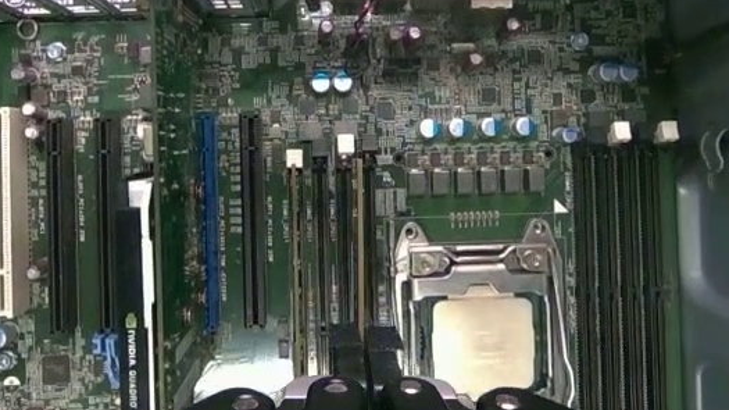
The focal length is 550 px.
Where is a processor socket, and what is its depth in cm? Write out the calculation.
Location: (485, 331)
Endpoints: (396, 316), (561, 312)
Size in pixels = √((561 - 396)² + (316 - 312)²) = 165 px
True size ≈ 7.2 cm
Depth = focal length × true size / size in pixels = 550 × 7.2 / 165 = 24.0 cm
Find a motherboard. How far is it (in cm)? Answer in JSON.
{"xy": [468, 75], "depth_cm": 24.1}
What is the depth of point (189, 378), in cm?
19.4
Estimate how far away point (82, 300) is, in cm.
23.5
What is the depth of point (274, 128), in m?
0.24
